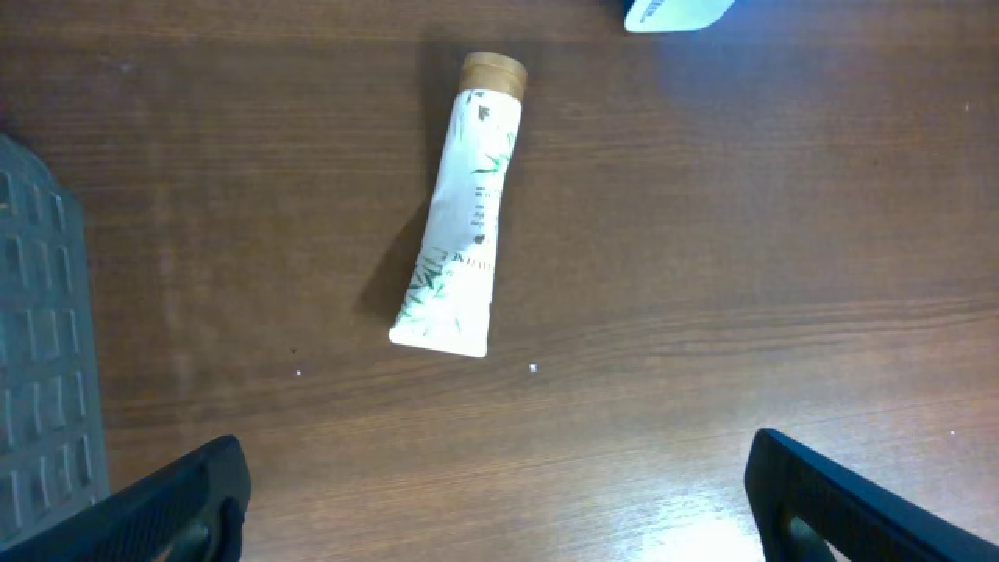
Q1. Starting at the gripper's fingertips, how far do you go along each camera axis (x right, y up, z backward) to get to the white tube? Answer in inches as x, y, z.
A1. [-1.6, 0.2, -10.2]

